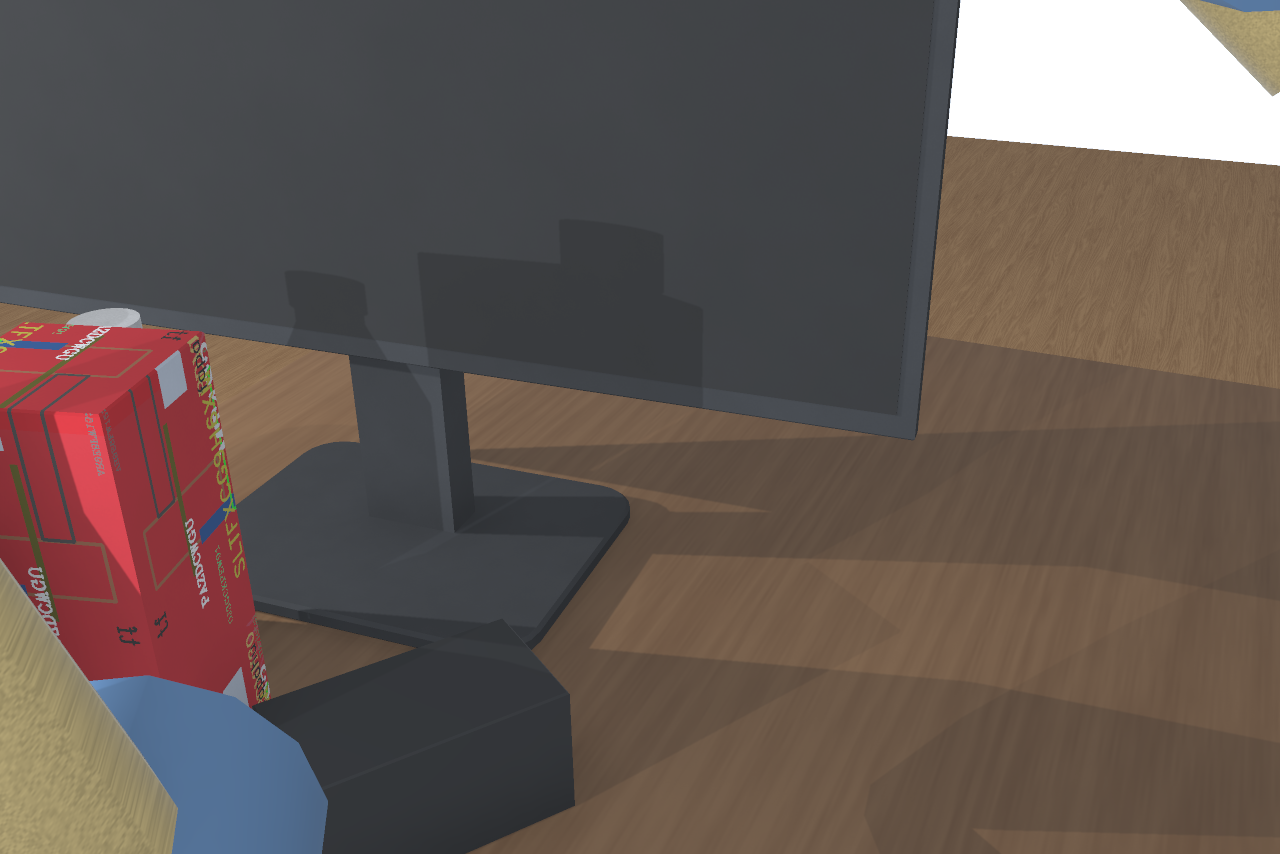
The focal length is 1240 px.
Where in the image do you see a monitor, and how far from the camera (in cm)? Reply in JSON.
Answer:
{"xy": [486, 242], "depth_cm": 59.5}

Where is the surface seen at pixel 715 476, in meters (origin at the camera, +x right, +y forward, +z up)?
(0.047, 0.770, -0.031)

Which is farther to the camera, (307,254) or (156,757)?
(307,254)

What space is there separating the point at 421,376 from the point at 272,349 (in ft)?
7.76

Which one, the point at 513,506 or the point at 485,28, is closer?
the point at 485,28

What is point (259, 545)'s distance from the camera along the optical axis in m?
0.69

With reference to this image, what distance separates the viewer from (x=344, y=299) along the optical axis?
639 mm

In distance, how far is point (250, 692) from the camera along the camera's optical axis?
1.676 ft

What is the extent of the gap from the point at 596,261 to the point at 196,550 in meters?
0.22

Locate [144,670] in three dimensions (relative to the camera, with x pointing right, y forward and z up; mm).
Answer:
(-175, 438, -86)

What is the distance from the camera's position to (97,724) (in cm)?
25.2

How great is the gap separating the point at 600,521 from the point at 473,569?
0.08 metres

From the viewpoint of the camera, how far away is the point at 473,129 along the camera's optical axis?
1.874ft

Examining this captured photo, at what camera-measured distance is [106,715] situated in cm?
25.8

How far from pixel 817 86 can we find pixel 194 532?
0.30m

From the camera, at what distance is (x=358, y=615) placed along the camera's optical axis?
62.5 centimetres

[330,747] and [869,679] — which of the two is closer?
[330,747]

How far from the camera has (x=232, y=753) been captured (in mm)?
295
